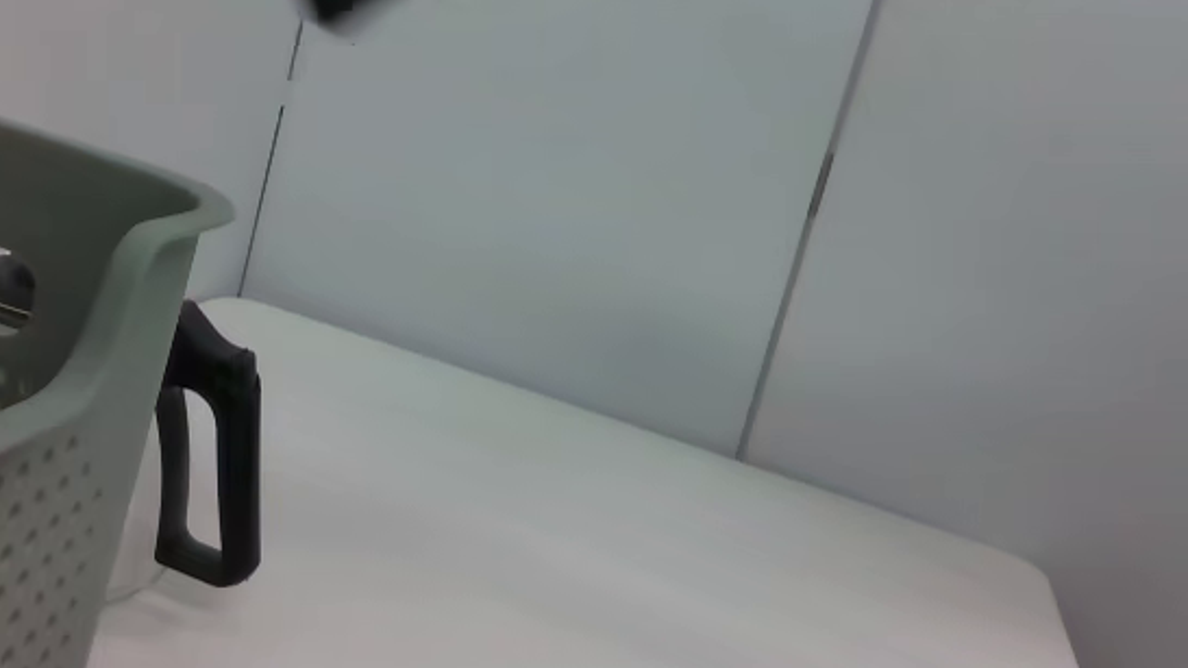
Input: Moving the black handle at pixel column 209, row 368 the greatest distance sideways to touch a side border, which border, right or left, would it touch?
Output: right
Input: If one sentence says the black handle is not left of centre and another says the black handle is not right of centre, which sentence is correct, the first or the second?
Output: the second
